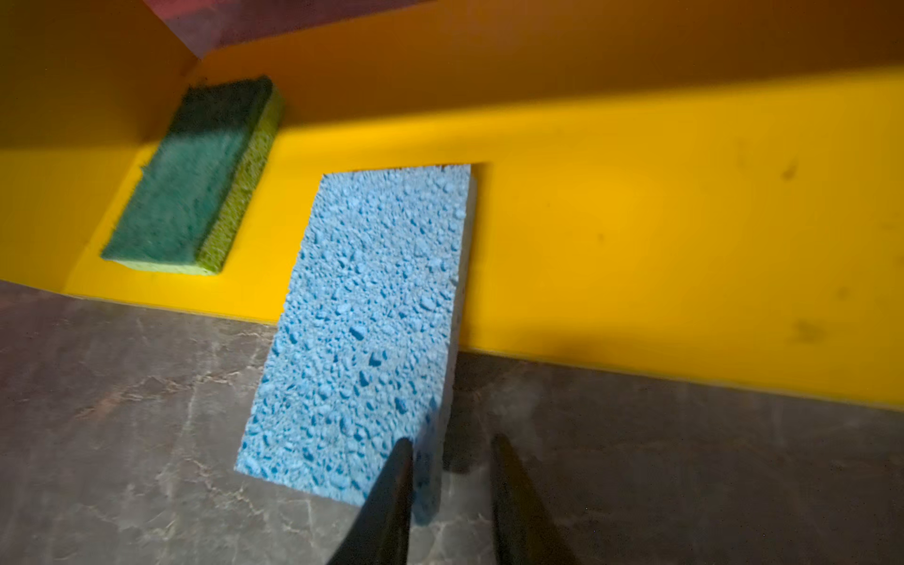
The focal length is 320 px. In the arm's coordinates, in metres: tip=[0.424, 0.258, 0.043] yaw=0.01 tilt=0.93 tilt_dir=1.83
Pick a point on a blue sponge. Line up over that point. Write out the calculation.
Blue sponge: pixel (356, 381)
Where the gripper would land: (465, 449)
Error right in the image ≈ -0.032 m
Error up in the image ≈ 0.021 m
Image right, in the arm's axes = (cos(yaw), sin(yaw)) = (cos(0.01), sin(0.01)) = (1.000, 0.010)
Image up, in the arm's axes = (-sin(yaw), cos(yaw)) = (-0.010, 1.000)
Move = error right × image right + error up × image up = -0.032 × (1.000, 0.010) + 0.021 × (-0.010, 1.000) = (-0.032, 0.021) m
Target = tip + move = (0.424, 0.258) + (-0.032, 0.021) = (0.392, 0.279) m
Length of the move = √((-0.032)² + 0.021²) = 0.038 m
Lined up before moving (within 0.02 m)? 0.038 ≥ 0.02, so no
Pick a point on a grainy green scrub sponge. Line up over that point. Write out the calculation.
Grainy green scrub sponge: pixel (183, 213)
Where the gripper would land: (465, 449)
Error right in the image ≈ -0.136 m
Error up in the image ≈ 0.102 m
Image right, in the arm's axes = (cos(yaw), sin(yaw)) = (cos(0.01), sin(0.01)) = (1.000, 0.010)
Image up, in the arm's axes = (-sin(yaw), cos(yaw)) = (-0.010, 1.000)
Move = error right × image right + error up × image up = -0.136 × (1.000, 0.010) + 0.102 × (-0.010, 1.000) = (-0.137, 0.101) m
Target = tip + move = (0.424, 0.258) + (-0.137, 0.101) = (0.287, 0.359) m
Length of the move = √((-0.137)² + 0.101²) = 0.170 m
Lined up before moving (within 0.02 m)? 0.170 ≥ 0.02, so no
